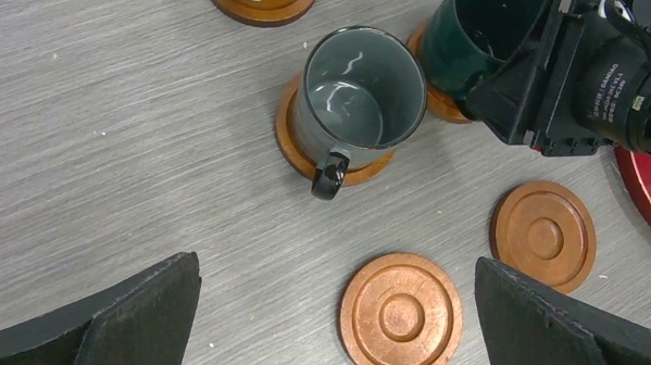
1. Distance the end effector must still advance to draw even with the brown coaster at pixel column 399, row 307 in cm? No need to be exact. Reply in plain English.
Close to 11 cm.
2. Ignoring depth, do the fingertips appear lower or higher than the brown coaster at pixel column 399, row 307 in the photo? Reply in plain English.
In the photo, the fingertips appear higher than the brown coaster at pixel column 399, row 307.
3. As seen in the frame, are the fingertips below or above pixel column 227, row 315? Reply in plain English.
In the frame, the fingertips are above pixel column 227, row 315.
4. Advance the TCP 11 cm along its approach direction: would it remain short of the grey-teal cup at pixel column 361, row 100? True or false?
true
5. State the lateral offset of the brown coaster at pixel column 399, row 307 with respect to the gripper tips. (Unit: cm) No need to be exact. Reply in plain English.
About 5 cm right, I think.
